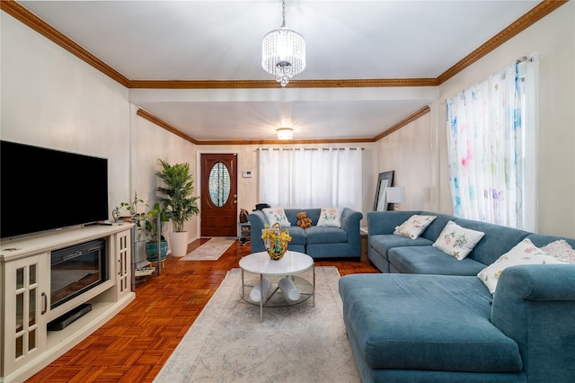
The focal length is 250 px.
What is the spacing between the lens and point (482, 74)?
9.25ft

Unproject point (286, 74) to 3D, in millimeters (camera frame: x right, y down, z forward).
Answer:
(-11, -984, 2125)

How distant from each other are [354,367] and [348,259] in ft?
8.89

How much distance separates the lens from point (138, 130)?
389 centimetres

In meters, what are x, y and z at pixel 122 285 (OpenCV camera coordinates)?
(-1.72, 0.98, 2.65)

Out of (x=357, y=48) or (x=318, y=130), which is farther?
(x=318, y=130)

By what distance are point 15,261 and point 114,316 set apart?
1152 mm

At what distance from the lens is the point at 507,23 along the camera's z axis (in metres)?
2.36

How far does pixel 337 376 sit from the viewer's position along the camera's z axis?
5.35 ft

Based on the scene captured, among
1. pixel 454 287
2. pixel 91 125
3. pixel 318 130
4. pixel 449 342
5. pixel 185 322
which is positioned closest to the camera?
pixel 449 342

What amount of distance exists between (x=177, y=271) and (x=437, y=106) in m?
4.47

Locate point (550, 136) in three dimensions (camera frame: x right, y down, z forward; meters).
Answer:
(2.15, -0.45, 2.07)

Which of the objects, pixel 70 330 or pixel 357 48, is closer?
pixel 70 330

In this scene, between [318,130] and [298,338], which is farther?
[318,130]

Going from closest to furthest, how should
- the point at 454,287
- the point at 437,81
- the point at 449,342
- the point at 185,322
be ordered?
the point at 449,342 < the point at 454,287 < the point at 185,322 < the point at 437,81

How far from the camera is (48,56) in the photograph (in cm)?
232

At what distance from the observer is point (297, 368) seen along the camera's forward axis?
1706mm

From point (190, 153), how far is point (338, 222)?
3871mm

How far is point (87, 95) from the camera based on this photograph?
279 cm

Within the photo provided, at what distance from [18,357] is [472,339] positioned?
2652 millimetres

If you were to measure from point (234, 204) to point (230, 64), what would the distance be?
3.98 m

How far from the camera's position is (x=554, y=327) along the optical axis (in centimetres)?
117

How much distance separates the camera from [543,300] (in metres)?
1.16
